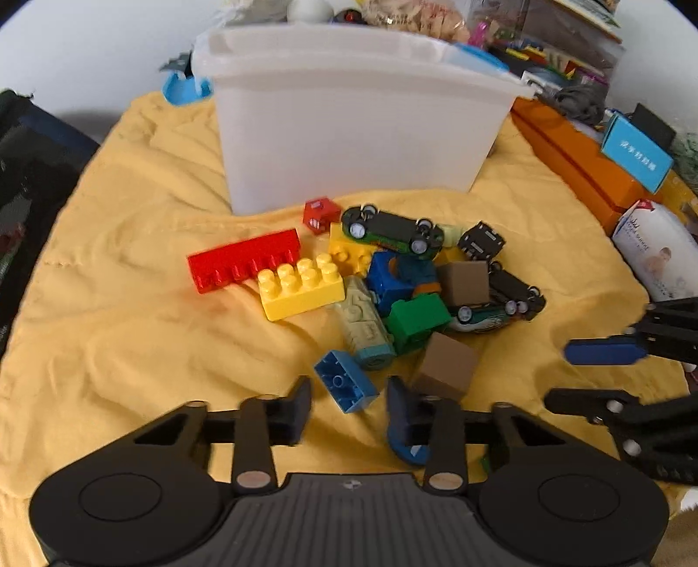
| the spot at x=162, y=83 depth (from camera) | 53.5 centimeters |
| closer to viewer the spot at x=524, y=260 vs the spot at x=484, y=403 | the spot at x=484, y=403 |
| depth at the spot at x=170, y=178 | 24.9 centimeters |
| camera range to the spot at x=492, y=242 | 23.7 centimeters |
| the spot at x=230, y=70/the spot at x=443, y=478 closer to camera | the spot at x=443, y=478 |
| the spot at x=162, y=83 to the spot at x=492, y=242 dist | 79.6 centimeters |
